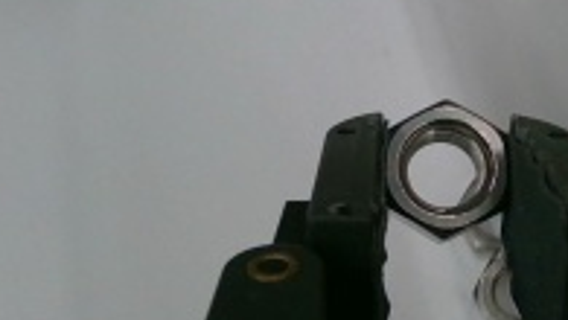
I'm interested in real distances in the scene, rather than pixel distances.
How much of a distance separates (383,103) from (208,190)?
0.062 metres

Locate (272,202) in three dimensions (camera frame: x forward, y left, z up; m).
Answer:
(0.199, 0.003, -0.013)

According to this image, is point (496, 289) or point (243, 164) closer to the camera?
point (496, 289)

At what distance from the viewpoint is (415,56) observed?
7.84 inches

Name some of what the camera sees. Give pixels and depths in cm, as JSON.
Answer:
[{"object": "steel hex nut", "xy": [438, 167], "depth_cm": 18.5}]

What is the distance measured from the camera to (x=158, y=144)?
0.718ft

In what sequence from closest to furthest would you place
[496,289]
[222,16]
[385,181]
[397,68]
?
[385,181] → [496,289] → [397,68] → [222,16]

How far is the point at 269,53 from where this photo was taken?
8.55 inches

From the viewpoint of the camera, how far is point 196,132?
216 millimetres

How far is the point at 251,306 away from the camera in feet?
0.214

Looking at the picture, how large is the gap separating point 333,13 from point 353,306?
0.503ft

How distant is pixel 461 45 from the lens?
7.69 inches

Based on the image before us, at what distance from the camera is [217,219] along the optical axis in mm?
203

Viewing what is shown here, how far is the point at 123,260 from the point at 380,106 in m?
0.093

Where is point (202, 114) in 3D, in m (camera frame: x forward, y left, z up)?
(0.217, 0.026, 0.015)

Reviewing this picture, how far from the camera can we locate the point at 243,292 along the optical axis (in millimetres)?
68

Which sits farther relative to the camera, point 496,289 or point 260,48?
point 260,48

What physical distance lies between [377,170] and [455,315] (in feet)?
0.323
